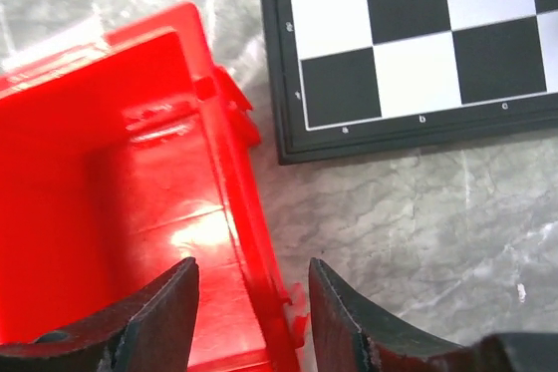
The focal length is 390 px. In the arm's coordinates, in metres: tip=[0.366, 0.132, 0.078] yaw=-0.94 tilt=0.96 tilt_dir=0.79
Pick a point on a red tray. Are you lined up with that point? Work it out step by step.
Red tray: at (96, 169)
Going straight down, the gripper lands at: (252, 268)
Gap right in the image ≈ -0.113 m
Gap up in the image ≈ 0.054 m
Image right, in the arm's axes = (cos(yaw), sin(yaw)) = (cos(-0.94), sin(-0.94)) = (0.590, -0.808)
Image up, in the arm's axes = (-sin(yaw), cos(yaw)) = (0.808, 0.590)
Move = gap right × image right + gap up × image up = -0.113 × (0.590, -0.808) + 0.054 × (0.808, 0.590) = (-0.023, 0.123) m
New position = tip + move = (0.366, 0.132) + (-0.023, 0.123) = (0.343, 0.255) m
Length of the move = √((-0.023)² + 0.123²) = 0.125 m
Lined up (within 0.02 m)? 0.125 ≥ 0.02, so no
